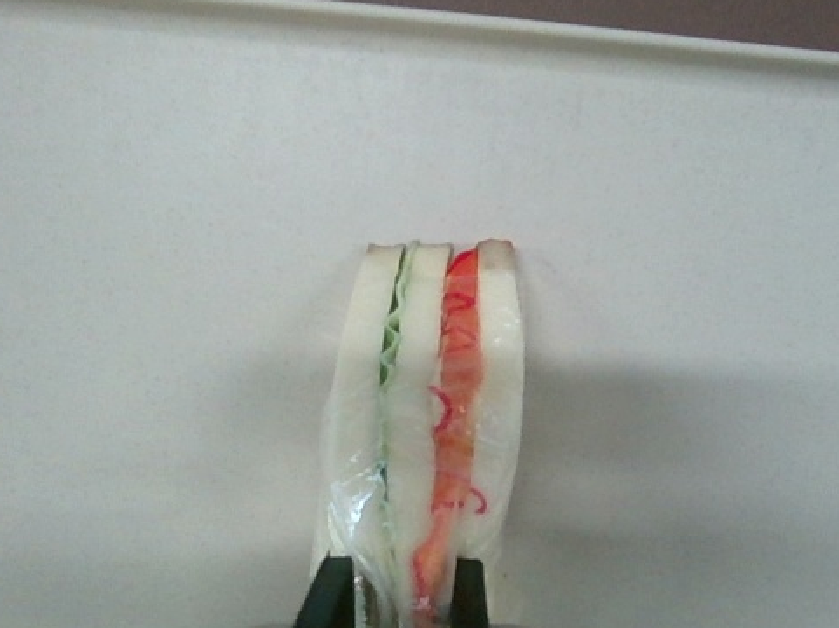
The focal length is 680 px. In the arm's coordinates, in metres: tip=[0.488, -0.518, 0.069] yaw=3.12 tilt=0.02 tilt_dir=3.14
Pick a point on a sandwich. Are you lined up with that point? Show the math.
Sandwich: pixel (433, 403)
Going straight down, the gripper lands at: (404, 593)
Offset right in the image ≈ 0.008 m
Offset up in the image ≈ 0.044 m
Image right, in the arm's axes = (cos(yaw), sin(yaw)) = (cos(3.12), sin(3.12)) = (-1.000, 0.022)
Image up, in the arm's axes = (-sin(yaw), cos(yaw)) = (-0.022, -1.000)
Move = offset right * image right + offset up * image up = 0.008 * (-1.000, 0.022) + 0.044 * (-0.022, -1.000) = (-0.009, -0.044) m
New position = tip + move = (0.488, -0.518) + (-0.009, -0.044) = (0.479, -0.562) m
Distance to move = sqrt((-0.009)^2 + (-0.044)^2) = 0.045 m
Lined up (within 0.02 m)? 0.045 >= 0.02, so no
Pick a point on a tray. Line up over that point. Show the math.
Tray: pixel (102, 299)
Going straight down, the gripper lands at: (404, 593)
Offset right in the image ≈ -0.098 m
Offset up in the image ≈ 0.069 m
Image right, in the arm's axes = (cos(yaw), sin(yaw)) = (cos(3.12), sin(3.12)) = (-1.000, 0.022)
Image up, in the arm's axes = (-sin(yaw), cos(yaw)) = (-0.022, -1.000)
Move = offset right * image right + offset up * image up = -0.098 * (-1.000, 0.022) + 0.069 * (-0.022, -1.000) = (0.096, -0.071) m
New position = tip + move = (0.488, -0.518) + (0.096, -0.071) = (0.584, -0.589) m
Distance to move = sqrt(0.096^2 + (-0.071)^2) = 0.119 m
Already lined up (within 0.02 m)? 0.119 >= 0.02, so no
